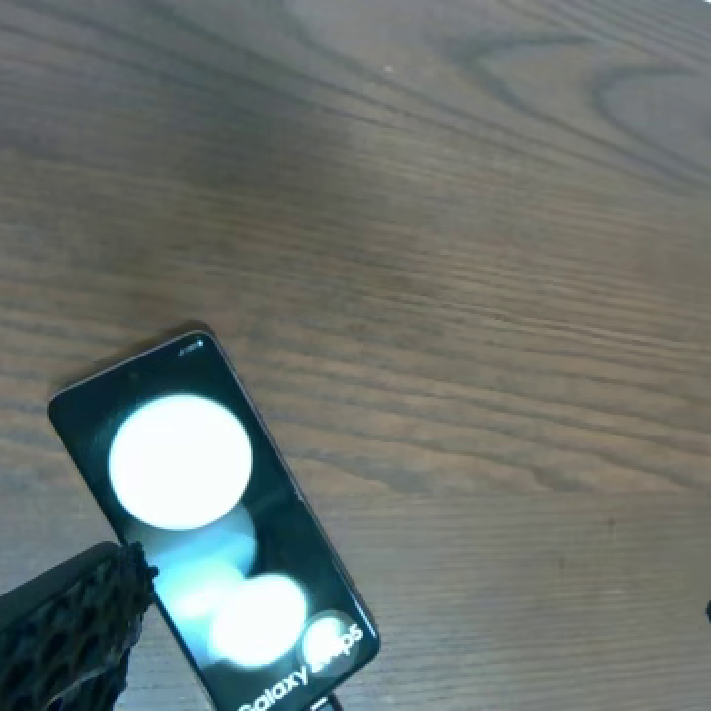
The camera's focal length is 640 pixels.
The gap from the gripper tips to the phone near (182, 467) is around 0.198 meters.
